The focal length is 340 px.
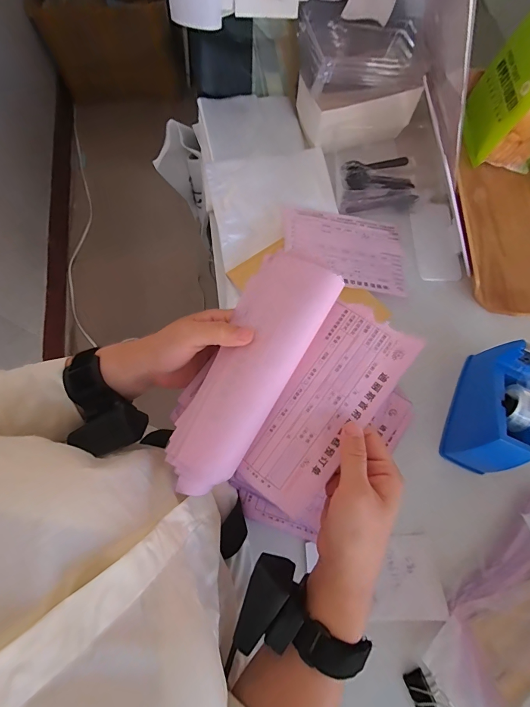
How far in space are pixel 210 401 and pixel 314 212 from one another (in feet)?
1.113

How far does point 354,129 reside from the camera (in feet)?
1.662

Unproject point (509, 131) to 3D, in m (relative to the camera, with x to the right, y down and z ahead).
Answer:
(0.349, -0.317, 0.489)

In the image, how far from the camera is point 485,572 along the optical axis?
0.370 m

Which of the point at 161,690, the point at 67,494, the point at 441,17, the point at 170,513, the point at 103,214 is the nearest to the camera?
the point at 161,690

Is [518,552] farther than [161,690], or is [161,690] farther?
[518,552]

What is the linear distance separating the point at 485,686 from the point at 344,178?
613mm

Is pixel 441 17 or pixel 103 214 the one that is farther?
pixel 103 214

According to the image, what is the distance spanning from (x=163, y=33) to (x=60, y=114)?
0.550 m

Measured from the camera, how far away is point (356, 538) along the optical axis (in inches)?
9.89

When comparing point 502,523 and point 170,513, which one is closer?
point 170,513

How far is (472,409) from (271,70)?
865mm

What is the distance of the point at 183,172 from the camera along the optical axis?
0.694 m

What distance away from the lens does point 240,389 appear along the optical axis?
0.274 m

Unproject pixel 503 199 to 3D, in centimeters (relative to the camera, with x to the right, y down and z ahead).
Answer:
(37.2, -24.0, 53.5)

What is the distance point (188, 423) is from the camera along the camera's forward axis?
0.281 metres

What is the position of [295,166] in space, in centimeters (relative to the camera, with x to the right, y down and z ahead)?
(4.5, -27.9, 51.1)

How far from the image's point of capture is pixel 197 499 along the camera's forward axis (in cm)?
28.5

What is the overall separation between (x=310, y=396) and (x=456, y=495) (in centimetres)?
25.2

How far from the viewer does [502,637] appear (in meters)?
0.337

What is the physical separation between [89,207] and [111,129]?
0.519 meters

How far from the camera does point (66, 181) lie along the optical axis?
59.64 inches

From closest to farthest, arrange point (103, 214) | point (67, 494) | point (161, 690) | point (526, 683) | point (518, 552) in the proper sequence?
point (161, 690)
point (67, 494)
point (526, 683)
point (518, 552)
point (103, 214)
